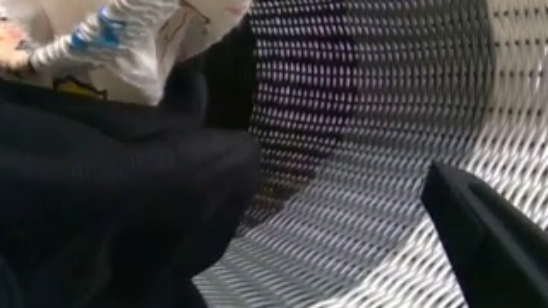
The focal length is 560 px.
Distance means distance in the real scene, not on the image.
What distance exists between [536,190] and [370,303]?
7.28 inches

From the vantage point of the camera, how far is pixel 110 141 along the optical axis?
14.9cm

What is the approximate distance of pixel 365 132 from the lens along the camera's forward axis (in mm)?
661

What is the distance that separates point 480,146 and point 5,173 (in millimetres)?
525

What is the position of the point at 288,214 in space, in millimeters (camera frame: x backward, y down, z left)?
(-614, 67, -14)

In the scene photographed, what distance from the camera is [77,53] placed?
136mm

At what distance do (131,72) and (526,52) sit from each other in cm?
49.6

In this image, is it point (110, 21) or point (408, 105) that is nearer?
point (110, 21)

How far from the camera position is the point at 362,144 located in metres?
0.66

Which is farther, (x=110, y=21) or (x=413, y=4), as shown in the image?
(x=413, y=4)

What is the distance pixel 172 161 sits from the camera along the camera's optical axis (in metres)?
0.16

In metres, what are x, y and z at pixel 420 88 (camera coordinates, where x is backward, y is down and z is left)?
(-0.631, -0.069, -0.151)

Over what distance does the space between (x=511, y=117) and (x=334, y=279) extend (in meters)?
0.24

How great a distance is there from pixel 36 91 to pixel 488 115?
1.729 feet

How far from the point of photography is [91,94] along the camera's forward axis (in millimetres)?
150

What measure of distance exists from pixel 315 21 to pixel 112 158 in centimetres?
54.1

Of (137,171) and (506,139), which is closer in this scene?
(137,171)

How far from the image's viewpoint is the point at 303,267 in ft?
1.70

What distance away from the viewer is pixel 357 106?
0.68 m

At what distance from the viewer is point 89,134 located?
0.480ft

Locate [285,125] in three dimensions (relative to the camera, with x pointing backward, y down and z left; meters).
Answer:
(-0.713, -0.035, -0.011)
